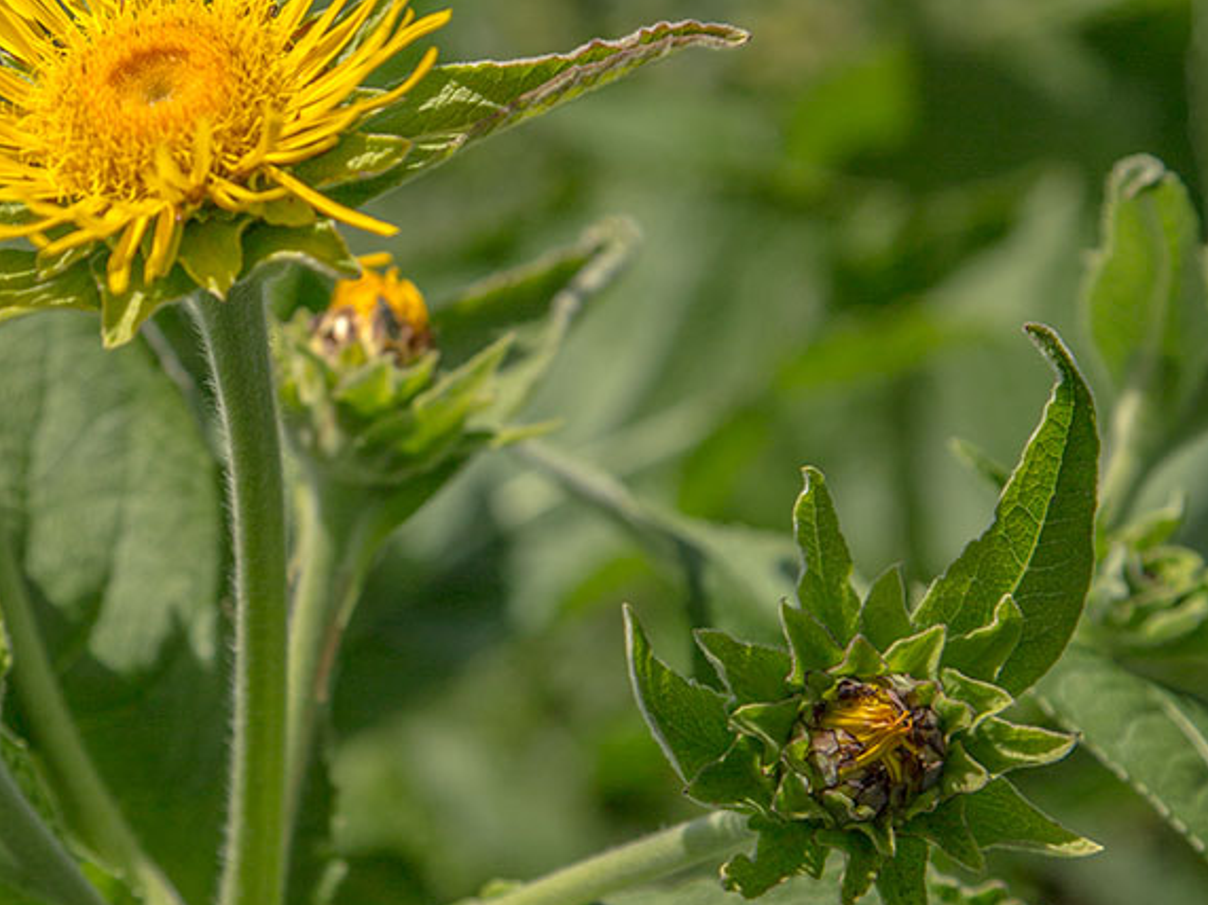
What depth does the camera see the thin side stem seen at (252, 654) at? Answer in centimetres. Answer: 36.3 cm
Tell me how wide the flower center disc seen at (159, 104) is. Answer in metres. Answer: 0.024 m
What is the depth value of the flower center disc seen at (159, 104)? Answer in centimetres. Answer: 34.4 cm
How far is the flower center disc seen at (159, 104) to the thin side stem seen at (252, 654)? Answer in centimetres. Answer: 5.9 cm
